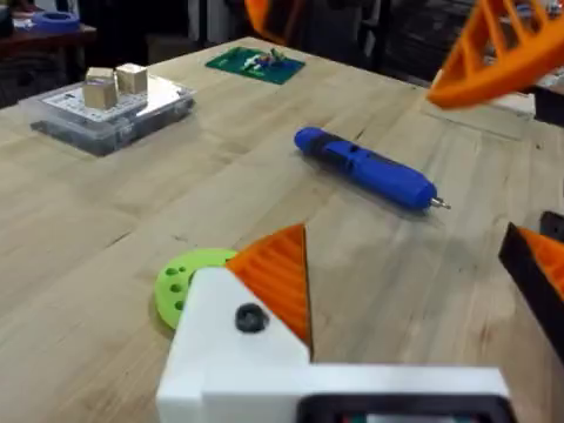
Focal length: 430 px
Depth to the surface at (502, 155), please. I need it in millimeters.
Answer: around 654 mm
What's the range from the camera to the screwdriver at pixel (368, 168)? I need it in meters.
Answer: around 0.502 m
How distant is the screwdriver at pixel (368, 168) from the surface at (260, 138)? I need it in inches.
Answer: around 6.9 in
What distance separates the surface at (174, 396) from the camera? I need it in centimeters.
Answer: around 10.7 cm
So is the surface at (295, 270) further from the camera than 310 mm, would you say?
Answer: no
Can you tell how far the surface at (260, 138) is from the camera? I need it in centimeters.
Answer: around 60.5 cm
